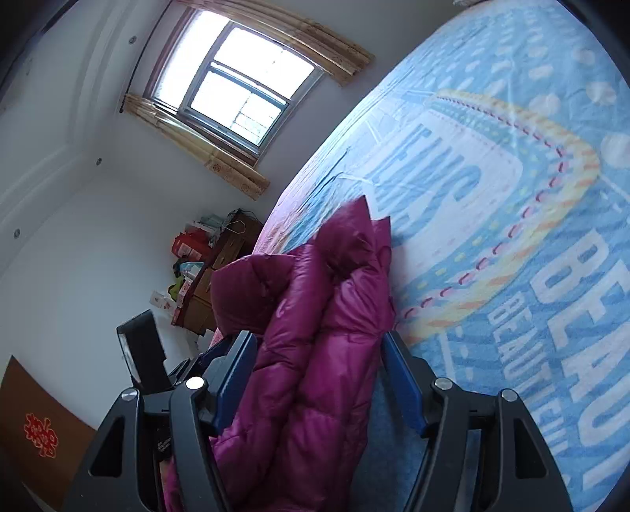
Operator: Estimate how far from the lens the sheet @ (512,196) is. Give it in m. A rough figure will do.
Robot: 0.11
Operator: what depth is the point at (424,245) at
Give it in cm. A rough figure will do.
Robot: 17
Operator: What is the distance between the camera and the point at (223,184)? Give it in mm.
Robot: 2118
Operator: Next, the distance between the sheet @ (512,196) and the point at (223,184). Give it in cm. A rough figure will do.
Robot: 239
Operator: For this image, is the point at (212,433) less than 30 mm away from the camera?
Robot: no
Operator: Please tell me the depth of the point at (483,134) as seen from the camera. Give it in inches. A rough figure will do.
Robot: 6
